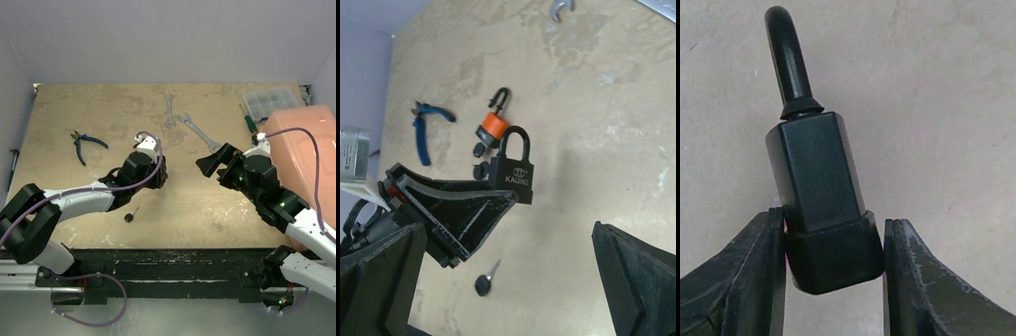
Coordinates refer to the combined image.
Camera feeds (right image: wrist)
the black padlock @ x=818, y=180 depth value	12.6 cm.
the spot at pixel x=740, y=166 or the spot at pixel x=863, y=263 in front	The spot at pixel x=863, y=263.
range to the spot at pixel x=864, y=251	10.9 cm.
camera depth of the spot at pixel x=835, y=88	22.3 cm.
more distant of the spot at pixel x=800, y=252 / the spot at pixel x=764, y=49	The spot at pixel x=764, y=49.
